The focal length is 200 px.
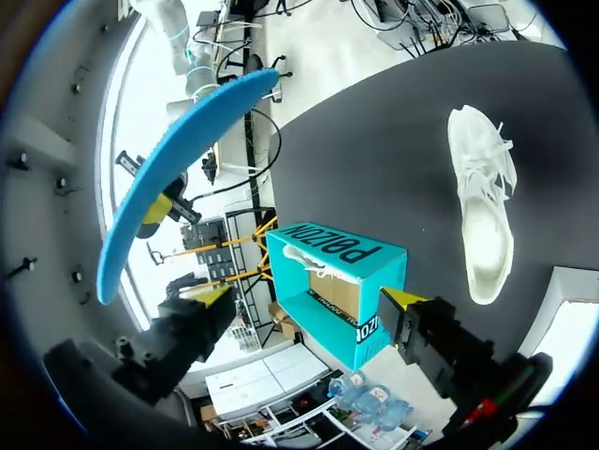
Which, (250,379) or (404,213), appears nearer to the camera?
(404,213)

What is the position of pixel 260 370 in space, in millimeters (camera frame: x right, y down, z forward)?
(-669, 2322, 2346)

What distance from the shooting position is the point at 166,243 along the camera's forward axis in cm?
240.2

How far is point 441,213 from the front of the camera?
0.991 feet

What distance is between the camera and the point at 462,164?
196mm

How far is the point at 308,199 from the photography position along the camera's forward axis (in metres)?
0.670

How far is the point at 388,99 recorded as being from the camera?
1.104ft

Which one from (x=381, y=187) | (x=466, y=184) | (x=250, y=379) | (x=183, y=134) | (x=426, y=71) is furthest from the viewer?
(x=250, y=379)

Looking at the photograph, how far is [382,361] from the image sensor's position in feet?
4.926

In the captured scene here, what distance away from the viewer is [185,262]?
8.527ft

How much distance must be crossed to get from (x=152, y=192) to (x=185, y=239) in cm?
270.9

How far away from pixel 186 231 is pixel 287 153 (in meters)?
2.253

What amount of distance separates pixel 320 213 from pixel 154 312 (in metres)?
3.461

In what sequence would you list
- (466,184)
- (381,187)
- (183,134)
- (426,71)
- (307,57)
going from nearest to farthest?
1. (183,134)
2. (466,184)
3. (426,71)
4. (381,187)
5. (307,57)

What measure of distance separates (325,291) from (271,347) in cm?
290.9

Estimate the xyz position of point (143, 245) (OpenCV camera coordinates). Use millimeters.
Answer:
(-2411, 372, 2226)

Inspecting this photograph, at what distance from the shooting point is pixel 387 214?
1.356 feet

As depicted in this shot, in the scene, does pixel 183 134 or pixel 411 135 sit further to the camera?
pixel 411 135

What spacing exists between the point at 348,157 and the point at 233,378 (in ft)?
10.768

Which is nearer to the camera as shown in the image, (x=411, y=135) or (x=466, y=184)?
(x=466, y=184)

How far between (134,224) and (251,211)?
9.676ft

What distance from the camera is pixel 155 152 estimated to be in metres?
0.088

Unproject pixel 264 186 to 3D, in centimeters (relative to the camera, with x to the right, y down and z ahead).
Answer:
(-61.2, -53.2, 298.8)
